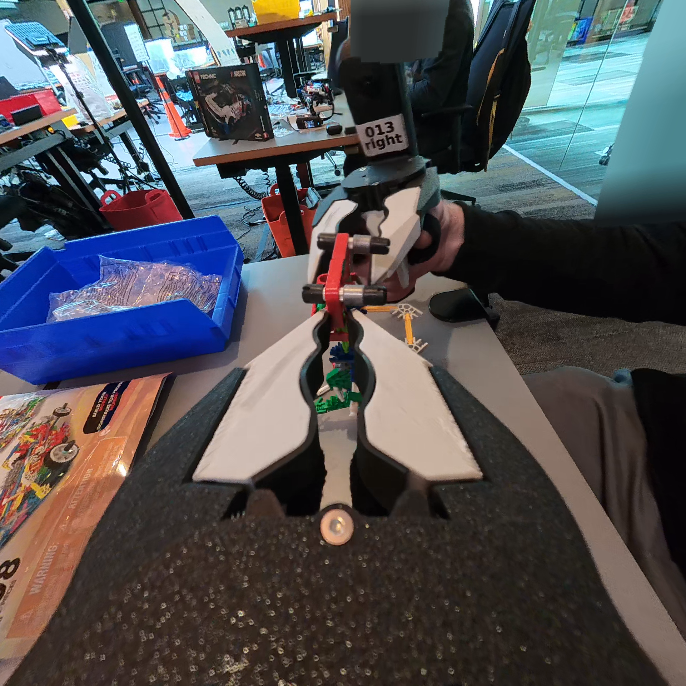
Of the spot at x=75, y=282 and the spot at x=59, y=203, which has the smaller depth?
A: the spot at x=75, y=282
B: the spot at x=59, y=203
A

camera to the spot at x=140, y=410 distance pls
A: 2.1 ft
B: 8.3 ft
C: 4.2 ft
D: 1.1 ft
D

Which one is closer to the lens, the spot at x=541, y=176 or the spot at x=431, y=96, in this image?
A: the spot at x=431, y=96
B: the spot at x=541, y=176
A

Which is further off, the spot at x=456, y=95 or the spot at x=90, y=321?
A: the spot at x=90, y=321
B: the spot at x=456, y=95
B

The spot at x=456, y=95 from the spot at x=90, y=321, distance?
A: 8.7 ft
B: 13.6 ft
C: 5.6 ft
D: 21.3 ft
C

